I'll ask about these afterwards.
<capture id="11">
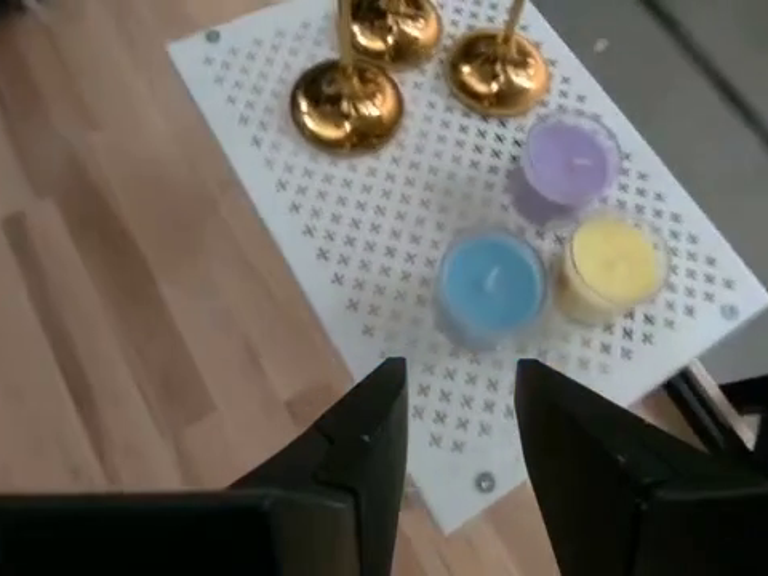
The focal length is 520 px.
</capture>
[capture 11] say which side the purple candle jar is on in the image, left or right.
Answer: right
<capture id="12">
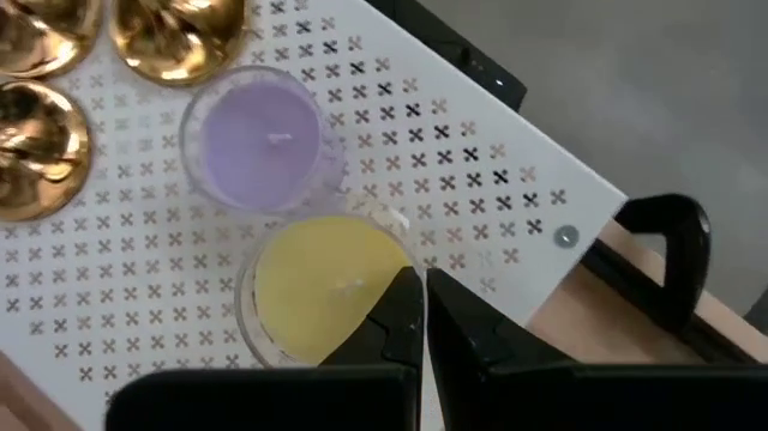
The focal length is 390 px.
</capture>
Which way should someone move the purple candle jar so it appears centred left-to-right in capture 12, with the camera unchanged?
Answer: right
